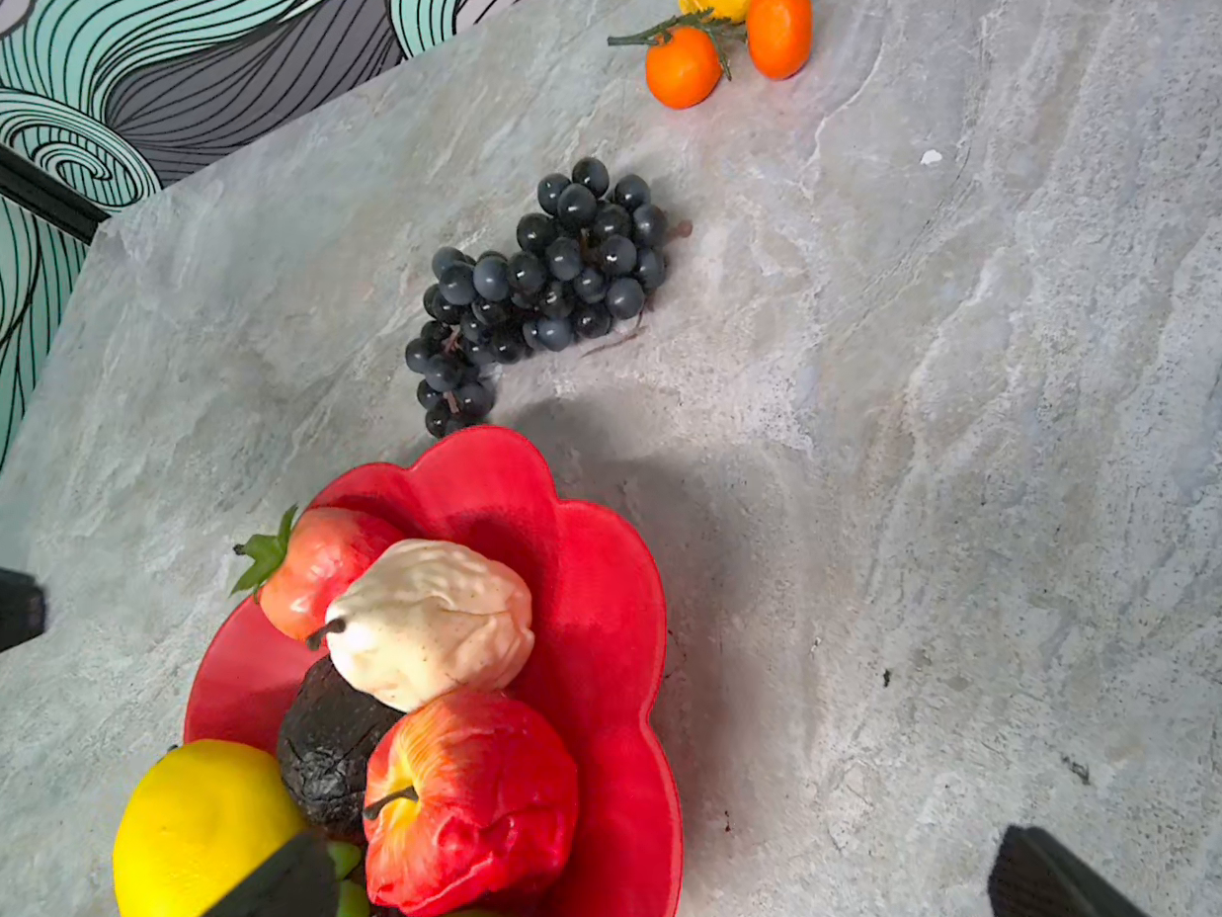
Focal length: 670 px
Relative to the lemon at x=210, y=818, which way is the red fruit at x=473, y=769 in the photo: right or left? Right
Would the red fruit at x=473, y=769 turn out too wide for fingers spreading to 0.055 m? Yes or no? Yes
